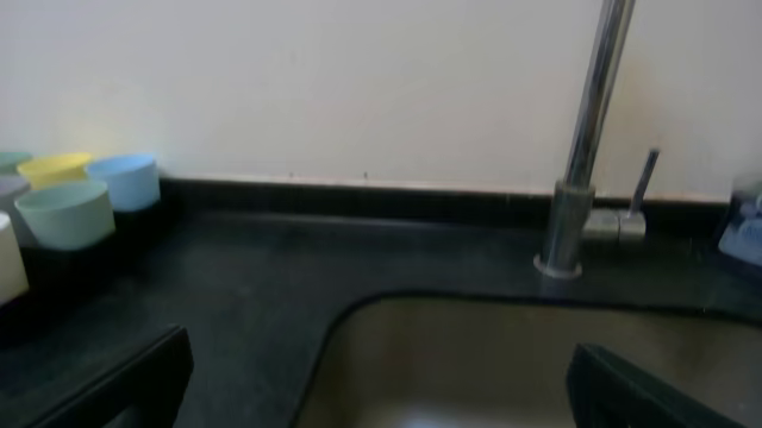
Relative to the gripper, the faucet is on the right.
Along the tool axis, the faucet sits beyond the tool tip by 0.269 meters.
